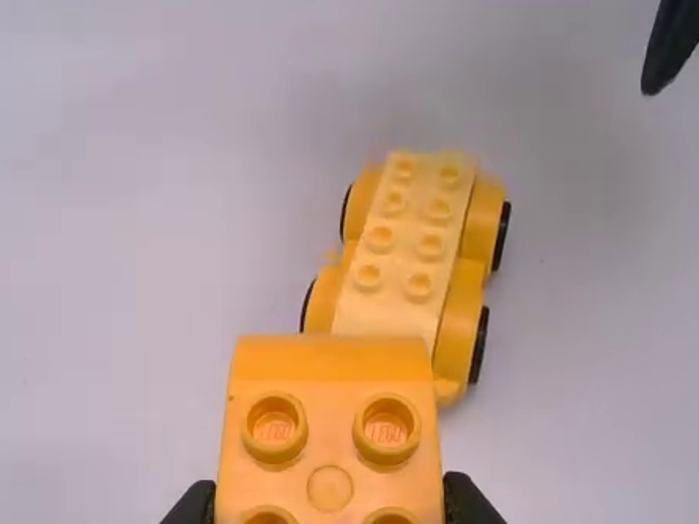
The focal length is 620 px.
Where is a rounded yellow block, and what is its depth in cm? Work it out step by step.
Location: (329, 491)
Opposite edges: (216, 498), (443, 498)
Apparent span = 443 − 216 = 227 px
Real span ≈ 3.2 cm
Distance = focal length × real span / apparent span = 620 × 3.2 / 227 = 8.7 cm
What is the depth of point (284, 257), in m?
0.257
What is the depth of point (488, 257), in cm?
22.1
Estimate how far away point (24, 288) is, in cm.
26.2
